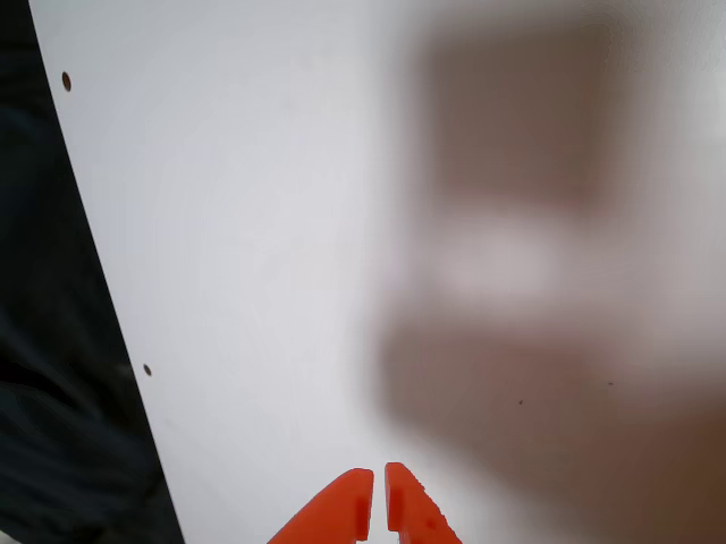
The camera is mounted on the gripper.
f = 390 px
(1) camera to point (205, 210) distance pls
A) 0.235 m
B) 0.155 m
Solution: B) 0.155 m
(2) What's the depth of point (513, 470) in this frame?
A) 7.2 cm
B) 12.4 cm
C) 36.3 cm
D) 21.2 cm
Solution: B) 12.4 cm
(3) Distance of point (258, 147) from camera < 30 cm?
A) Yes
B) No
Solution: A) Yes
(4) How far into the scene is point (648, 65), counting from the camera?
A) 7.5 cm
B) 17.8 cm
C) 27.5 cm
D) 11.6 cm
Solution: A) 7.5 cm
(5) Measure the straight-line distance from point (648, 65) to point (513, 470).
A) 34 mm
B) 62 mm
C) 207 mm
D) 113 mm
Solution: D) 113 mm
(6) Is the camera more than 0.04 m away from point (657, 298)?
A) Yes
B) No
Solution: A) Yes
